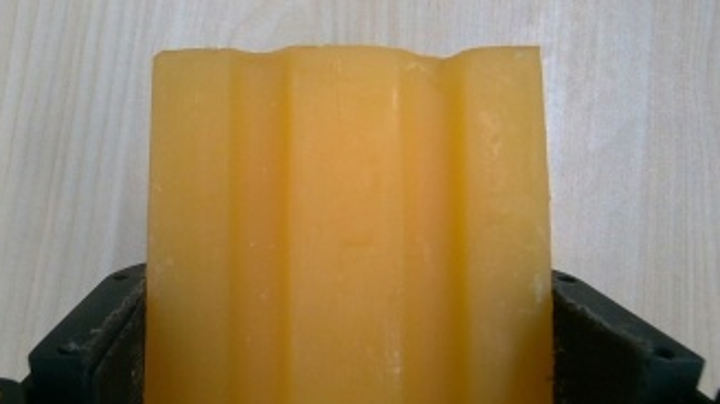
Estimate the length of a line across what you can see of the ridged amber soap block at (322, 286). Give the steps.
True span ≈ 6.6 cm
Edges: (148, 286), (547, 286)
Span in pixels = 547 - 148 = 399 px
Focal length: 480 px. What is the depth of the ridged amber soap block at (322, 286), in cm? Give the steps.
Depth = focal length × true span / span in pixels = 480 × 6.6 / 399 = 7.9 cm
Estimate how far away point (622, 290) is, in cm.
16.5
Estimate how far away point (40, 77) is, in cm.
17.9
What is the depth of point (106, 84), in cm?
17.8
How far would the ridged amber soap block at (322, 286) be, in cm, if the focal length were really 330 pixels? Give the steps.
Depth = focal length × true span / span in pixels = 330 × 6.6 / 399 = 5.5 cm
